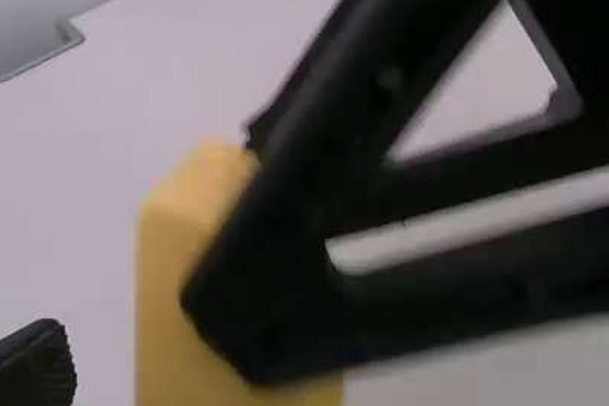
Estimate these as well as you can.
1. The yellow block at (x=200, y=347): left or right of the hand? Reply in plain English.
Looks like left.
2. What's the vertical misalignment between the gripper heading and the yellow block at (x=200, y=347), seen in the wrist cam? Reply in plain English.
0.9 in up.
